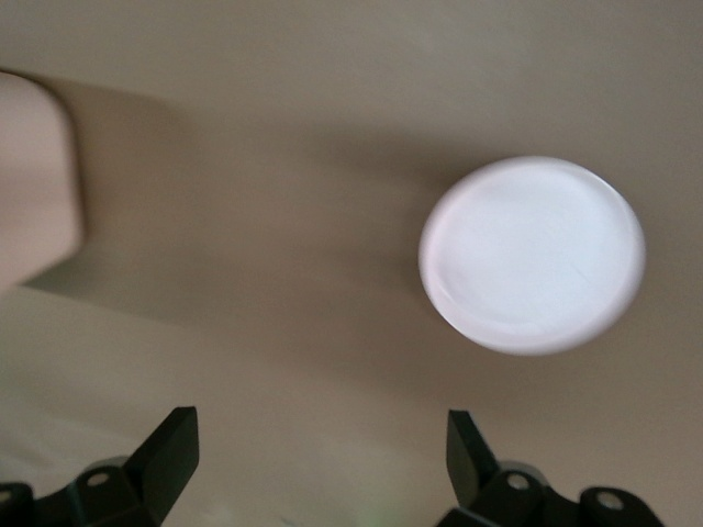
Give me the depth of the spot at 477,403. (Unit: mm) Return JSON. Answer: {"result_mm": 472}
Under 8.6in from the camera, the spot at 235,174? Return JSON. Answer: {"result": false}
